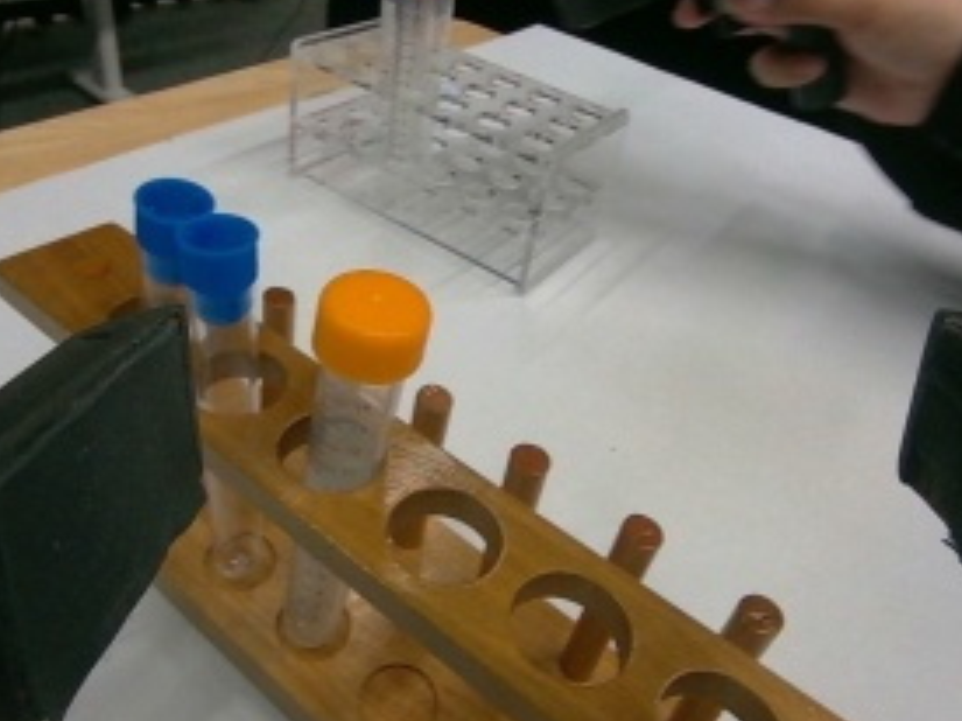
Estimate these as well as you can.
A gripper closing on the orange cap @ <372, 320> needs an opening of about 0.020 meters.
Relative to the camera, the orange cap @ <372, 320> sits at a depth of 0.134 meters.
